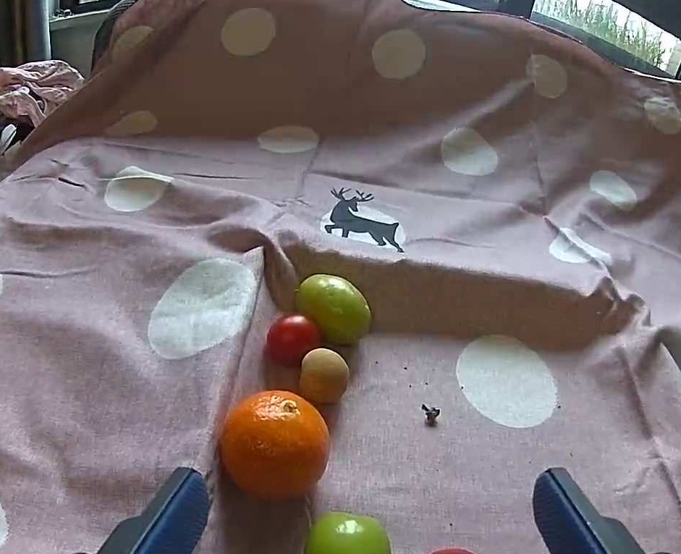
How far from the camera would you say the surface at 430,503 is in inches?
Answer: 7.1 inches.
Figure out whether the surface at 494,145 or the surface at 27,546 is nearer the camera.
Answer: The surface at 27,546.
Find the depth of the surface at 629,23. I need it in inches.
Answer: 39.7 inches.
